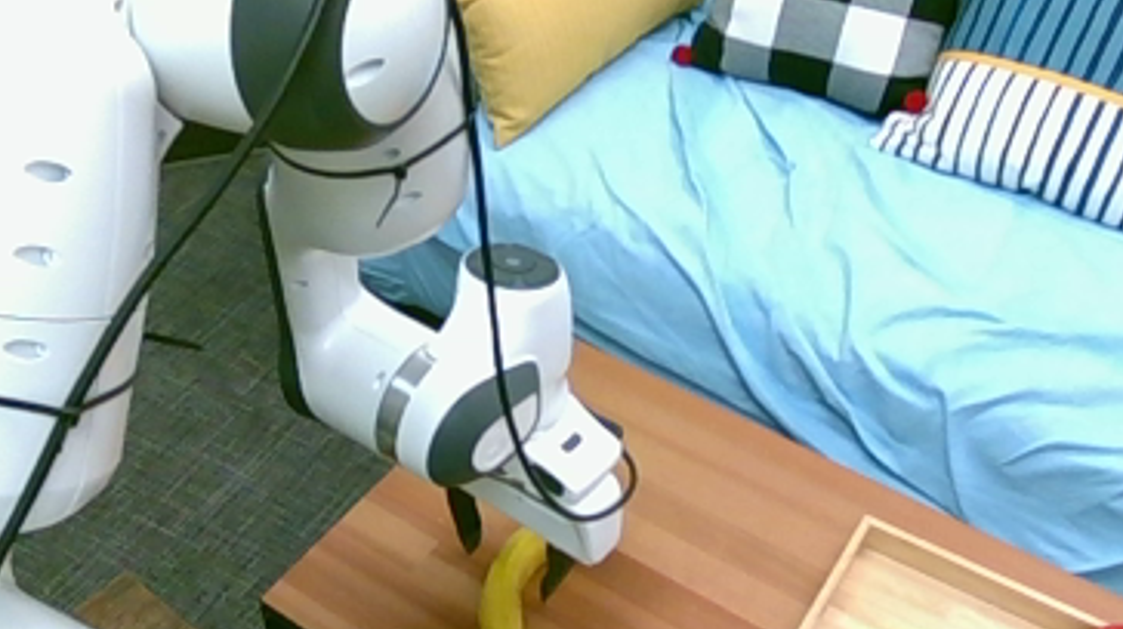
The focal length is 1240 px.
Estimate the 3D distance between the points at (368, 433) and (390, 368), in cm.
4.9
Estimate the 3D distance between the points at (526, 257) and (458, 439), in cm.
14.9
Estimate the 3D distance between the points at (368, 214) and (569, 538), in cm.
42.2
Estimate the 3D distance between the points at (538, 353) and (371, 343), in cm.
11.7
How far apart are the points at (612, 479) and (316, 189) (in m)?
0.390
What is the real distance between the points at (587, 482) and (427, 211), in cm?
34.9
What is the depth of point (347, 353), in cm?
86.0
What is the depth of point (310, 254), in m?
0.751
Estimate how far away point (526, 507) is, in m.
1.022
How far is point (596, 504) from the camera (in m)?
0.967
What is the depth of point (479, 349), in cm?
84.8
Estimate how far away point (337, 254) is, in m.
0.721
